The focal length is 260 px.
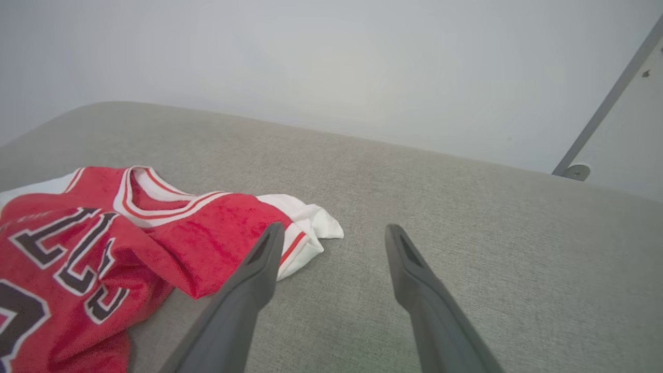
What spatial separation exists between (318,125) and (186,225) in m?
0.402

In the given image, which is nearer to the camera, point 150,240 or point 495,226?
point 150,240

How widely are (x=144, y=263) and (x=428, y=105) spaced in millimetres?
459

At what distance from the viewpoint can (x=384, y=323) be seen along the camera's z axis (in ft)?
0.593

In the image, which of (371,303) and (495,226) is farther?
(495,226)

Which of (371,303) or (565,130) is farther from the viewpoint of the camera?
(565,130)

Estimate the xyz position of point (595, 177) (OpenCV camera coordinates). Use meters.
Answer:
(0.537, -0.016, 0.506)

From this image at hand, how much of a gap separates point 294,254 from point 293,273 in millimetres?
31

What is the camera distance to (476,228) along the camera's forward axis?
242mm

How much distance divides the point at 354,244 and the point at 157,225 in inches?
6.49

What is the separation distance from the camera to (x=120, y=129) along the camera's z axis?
1.330ft

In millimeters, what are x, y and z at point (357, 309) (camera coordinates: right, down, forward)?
(19, 90, 188)

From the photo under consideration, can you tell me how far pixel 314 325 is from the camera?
18.0 centimetres

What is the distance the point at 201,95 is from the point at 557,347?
0.722m

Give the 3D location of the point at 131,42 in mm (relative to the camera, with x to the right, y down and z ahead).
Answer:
(-461, -331, 575)

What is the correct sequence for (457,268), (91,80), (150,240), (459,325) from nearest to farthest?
(459,325)
(150,240)
(457,268)
(91,80)

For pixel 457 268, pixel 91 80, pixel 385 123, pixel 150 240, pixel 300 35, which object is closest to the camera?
pixel 150 240

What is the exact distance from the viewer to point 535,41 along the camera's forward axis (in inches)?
13.82

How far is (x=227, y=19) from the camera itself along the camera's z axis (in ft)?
1.543

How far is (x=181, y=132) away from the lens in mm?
381

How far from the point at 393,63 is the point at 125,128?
453 millimetres

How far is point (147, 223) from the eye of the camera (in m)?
0.213

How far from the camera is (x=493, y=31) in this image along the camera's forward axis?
1.184ft
